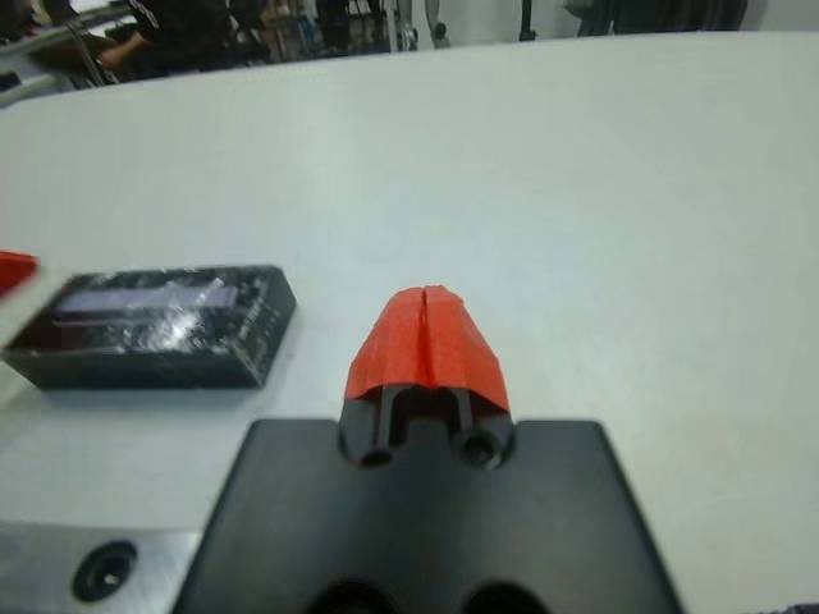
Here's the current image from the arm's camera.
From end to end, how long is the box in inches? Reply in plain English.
4.4 in, roughly.
